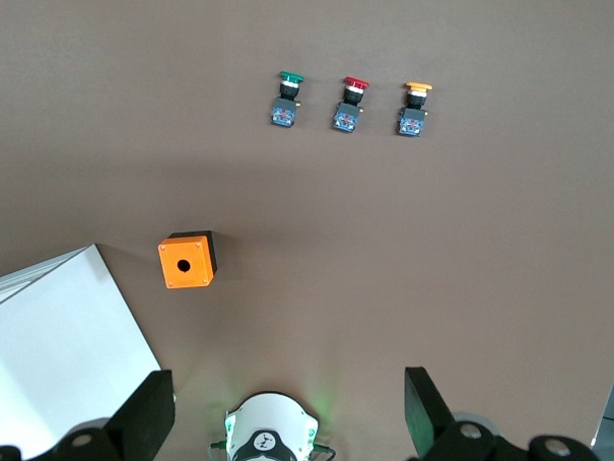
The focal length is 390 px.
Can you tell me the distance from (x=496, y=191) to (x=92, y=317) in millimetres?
693

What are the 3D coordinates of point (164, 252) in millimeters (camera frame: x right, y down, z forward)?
(-229, 35, 637)

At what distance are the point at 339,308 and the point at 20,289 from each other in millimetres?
487

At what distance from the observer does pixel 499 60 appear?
59.1 cm

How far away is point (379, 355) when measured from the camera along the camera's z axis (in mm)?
755

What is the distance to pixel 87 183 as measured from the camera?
0.669 m

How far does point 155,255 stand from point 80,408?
0.861 feet

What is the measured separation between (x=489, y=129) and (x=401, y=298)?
0.324 metres

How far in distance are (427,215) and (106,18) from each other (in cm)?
59.2

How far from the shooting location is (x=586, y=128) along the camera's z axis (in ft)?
2.023

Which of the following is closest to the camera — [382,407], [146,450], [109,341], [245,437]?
[146,450]

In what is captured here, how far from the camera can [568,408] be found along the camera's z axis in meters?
0.779

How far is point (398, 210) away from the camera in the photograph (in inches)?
26.27

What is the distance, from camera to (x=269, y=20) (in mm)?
586

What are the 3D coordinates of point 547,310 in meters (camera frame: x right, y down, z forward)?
(0.448, 0.148, 0.715)

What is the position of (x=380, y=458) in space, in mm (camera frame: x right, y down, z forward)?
(157, 490, 832)

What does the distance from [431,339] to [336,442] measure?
1.010 ft

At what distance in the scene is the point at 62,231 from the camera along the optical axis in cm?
69.6

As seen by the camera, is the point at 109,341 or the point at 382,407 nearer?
the point at 109,341

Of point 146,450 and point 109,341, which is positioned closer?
point 146,450

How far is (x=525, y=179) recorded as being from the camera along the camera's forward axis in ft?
2.113

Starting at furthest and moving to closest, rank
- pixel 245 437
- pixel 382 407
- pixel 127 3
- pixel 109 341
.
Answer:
pixel 382 407 > pixel 245 437 > pixel 109 341 > pixel 127 3

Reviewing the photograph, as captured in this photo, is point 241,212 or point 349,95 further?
point 241,212
